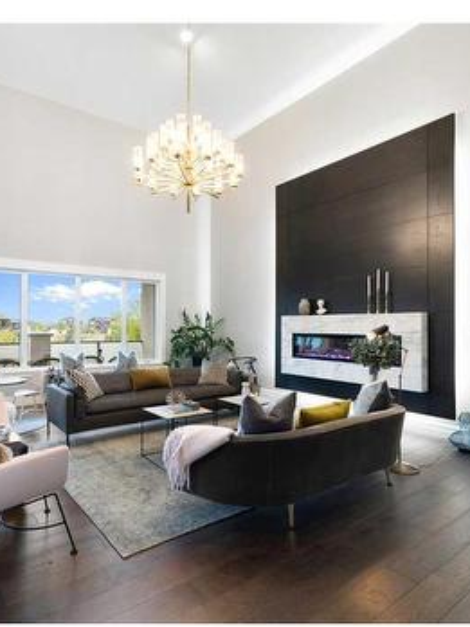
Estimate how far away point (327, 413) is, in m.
2.827
